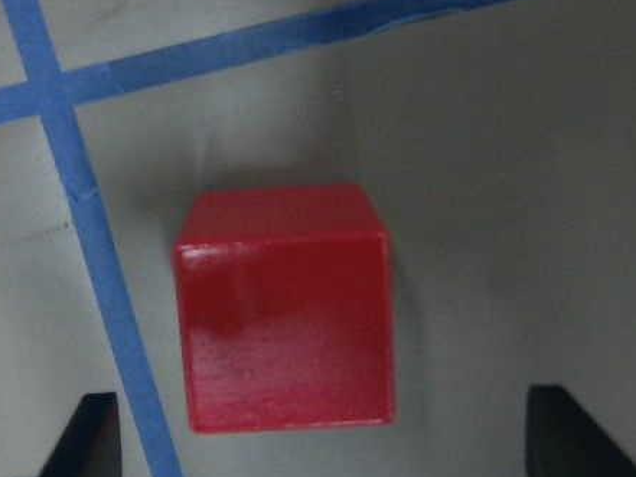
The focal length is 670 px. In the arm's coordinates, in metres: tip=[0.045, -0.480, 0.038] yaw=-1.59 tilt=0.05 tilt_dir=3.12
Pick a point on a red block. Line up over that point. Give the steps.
Red block: at (283, 273)
Where the gripper would land: (318, 403)
Gap right in the picture ~ -0.009 m
Gap up in the picture ~ 0.034 m
Picture right, in the arm's axes = (cos(yaw), sin(yaw)) = (cos(-1.59), sin(-1.59)) = (-0.019, -1.000)
Picture up, in the arm's axes = (-sin(yaw), cos(yaw)) = (1.000, -0.019)
Move = gap right * picture right + gap up * picture up = -0.009 * (-0.019, -1.000) + 0.034 * (1.000, -0.019) = (0.034, 0.008) m
Goal = tip + move = (0.045, -0.480) + (0.034, 0.008) = (0.079, -0.472) m
Distance to move = sqrt(0.034**2 + 0.008**2) = 0.035 m
Lined up already (within 0.02 m)? 0.035 >= 0.02, so no
